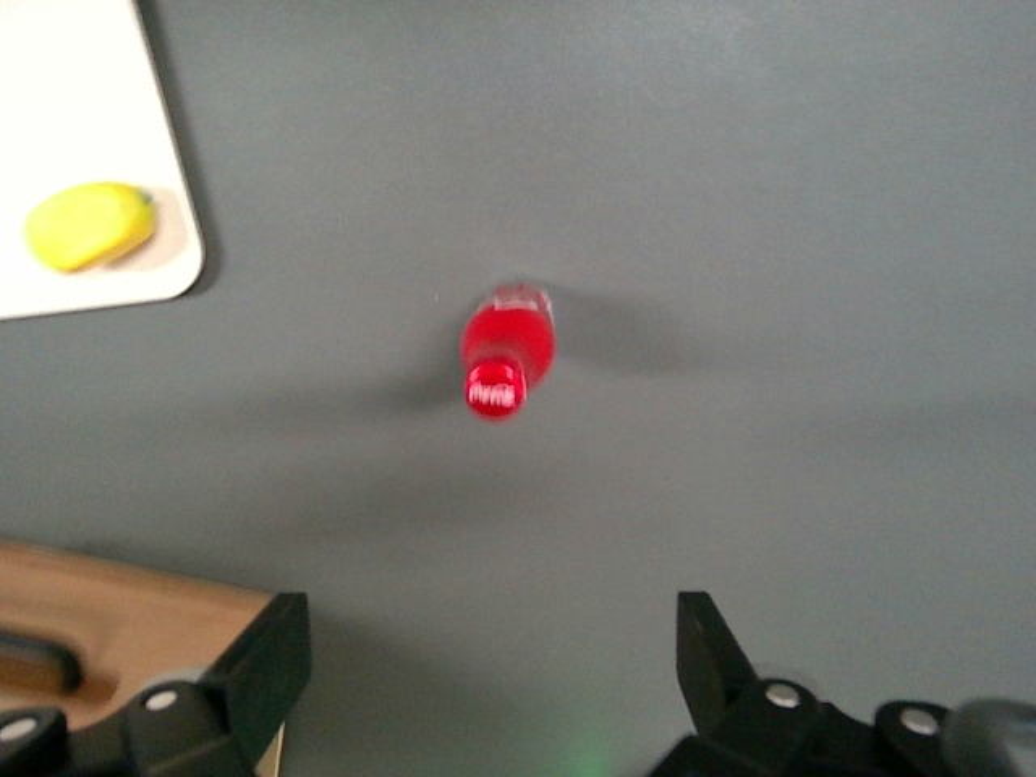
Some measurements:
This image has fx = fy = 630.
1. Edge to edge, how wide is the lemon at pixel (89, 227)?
5.0 centimeters
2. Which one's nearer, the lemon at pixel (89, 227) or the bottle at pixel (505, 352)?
the bottle
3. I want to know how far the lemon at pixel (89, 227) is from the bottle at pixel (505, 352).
30.0 centimeters
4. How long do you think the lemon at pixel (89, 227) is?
8.3 centimeters
